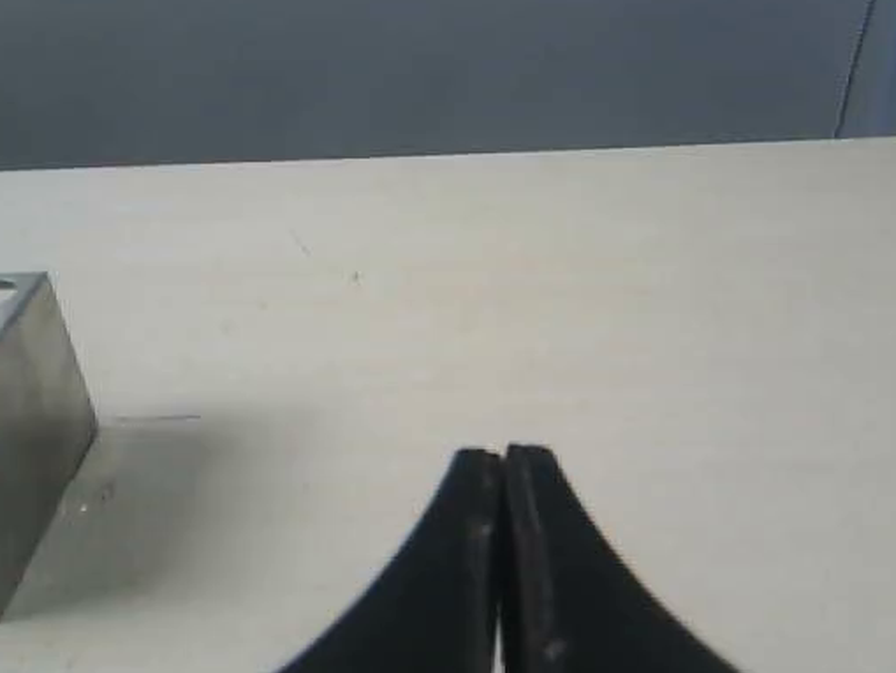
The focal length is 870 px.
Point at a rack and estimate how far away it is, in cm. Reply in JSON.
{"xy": [9, 439], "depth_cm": 33.5}
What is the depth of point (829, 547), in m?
0.345
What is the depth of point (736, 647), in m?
0.309
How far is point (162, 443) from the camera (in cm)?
40.4
